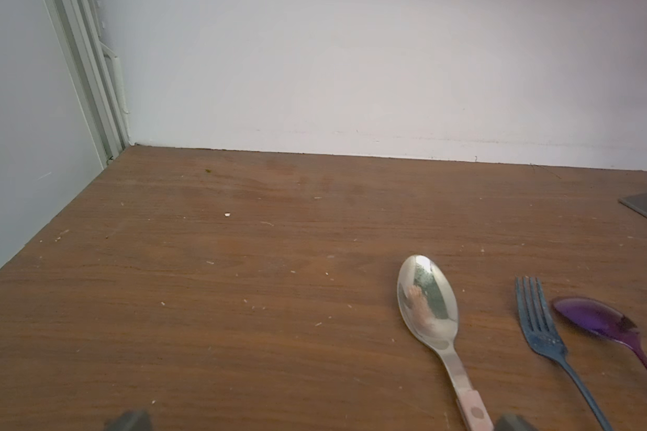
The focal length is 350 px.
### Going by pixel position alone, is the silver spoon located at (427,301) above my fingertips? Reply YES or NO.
YES.

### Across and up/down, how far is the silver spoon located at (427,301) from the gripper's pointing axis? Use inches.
3.3 in right / 3.4 in down.

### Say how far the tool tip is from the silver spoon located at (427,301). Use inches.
7.6 in.

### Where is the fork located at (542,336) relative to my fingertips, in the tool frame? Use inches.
6.4 in right / 3.8 in down / 5.2 in forward.

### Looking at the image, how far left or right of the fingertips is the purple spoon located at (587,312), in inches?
8.0 in right.

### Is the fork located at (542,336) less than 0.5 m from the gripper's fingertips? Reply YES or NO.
YES.

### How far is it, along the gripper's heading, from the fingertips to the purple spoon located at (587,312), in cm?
14.5 cm.

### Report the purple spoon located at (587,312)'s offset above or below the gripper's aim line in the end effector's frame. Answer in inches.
3.5 in down.

